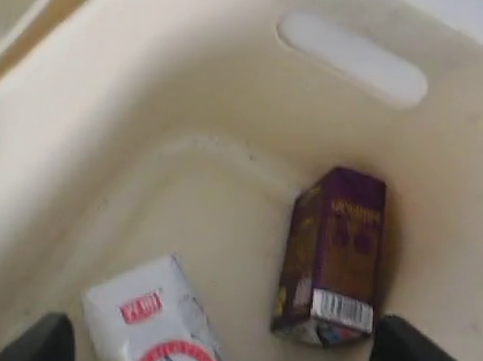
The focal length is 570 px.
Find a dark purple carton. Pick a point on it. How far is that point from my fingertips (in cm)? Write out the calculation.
Where the fingertips would meet: pixel (231, 352), depth ~ 12.0 cm
Dark purple carton: pixel (326, 294), depth ~ 26.8 cm
Ahead = object depth - fingertip depth = 26.8 - 12.0 = 14.8 cm
Right of the fingertips ~ 4.4 cm
Down from the fingertips ~ 1.2 cm
Straight-line distance = sqrt(ahead**2 + right**2 + down**2) = sqrt(14.8**2 + 4.4**2 + 1.2**2) = 15.5 cm
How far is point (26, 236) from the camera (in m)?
0.260
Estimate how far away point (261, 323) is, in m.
0.301
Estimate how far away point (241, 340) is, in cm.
29.5
